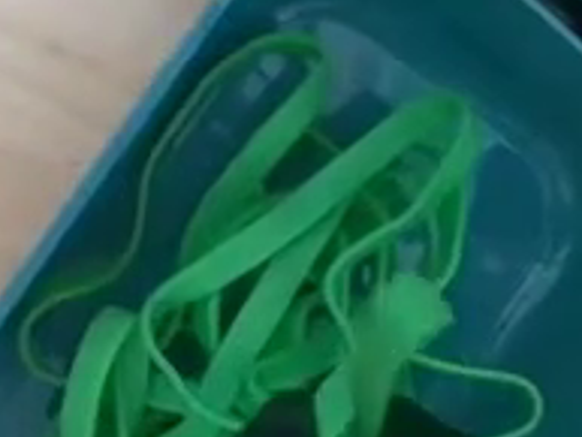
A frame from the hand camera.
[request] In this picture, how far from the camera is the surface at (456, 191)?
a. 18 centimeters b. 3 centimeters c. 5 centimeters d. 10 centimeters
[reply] a.
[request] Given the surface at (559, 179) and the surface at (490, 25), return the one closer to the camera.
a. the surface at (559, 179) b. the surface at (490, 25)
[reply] b.
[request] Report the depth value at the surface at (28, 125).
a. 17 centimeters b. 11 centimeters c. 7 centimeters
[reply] a.
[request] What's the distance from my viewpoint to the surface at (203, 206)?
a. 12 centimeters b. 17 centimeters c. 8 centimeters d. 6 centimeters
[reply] b.
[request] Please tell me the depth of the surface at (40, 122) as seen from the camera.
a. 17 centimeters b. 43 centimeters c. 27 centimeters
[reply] a.
